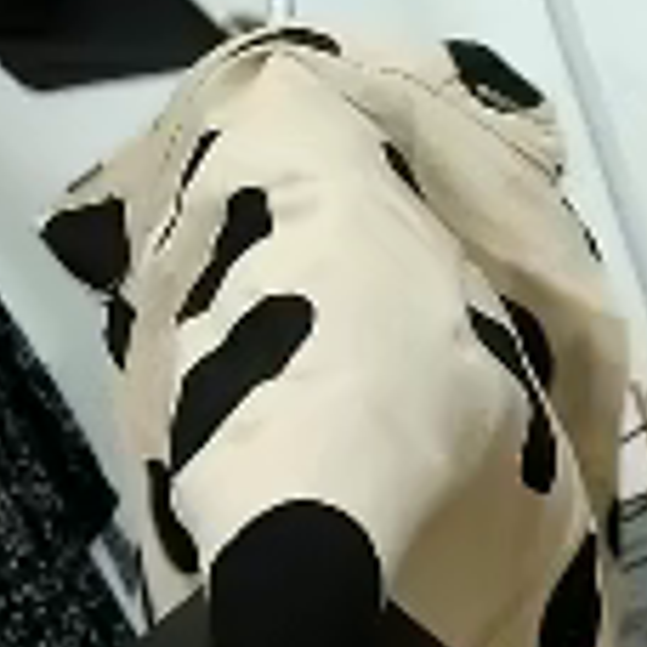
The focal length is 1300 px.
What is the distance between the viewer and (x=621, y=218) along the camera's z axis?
1234 millimetres

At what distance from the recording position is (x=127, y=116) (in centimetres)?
131.7

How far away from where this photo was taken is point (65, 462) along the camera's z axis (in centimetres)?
144.9

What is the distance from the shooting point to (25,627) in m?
1.19

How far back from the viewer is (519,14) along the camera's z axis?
3.970ft

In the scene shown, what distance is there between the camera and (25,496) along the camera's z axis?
1290mm

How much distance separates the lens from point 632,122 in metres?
1.22

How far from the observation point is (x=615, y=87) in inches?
47.79

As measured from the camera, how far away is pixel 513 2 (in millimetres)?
1209
